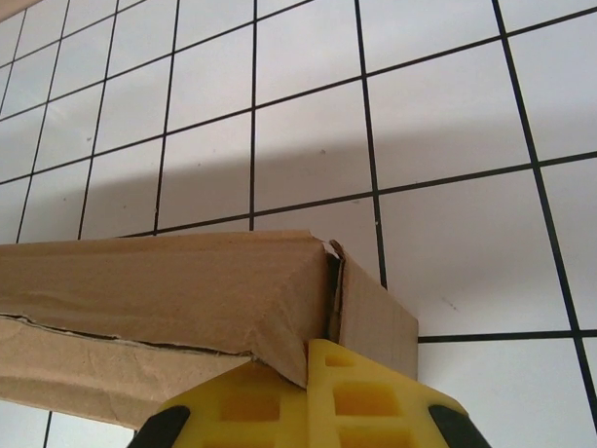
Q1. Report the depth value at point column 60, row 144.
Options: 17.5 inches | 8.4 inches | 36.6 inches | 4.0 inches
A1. 17.5 inches

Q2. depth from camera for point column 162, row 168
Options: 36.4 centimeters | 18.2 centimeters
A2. 36.4 centimeters

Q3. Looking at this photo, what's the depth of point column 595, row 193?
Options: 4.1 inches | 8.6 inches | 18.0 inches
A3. 8.6 inches

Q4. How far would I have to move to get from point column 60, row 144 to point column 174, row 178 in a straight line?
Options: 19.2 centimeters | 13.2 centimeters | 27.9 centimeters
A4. 19.2 centimeters

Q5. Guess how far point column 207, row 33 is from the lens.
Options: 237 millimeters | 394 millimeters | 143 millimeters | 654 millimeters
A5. 394 millimeters

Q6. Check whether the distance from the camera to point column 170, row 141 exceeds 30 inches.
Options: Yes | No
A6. No

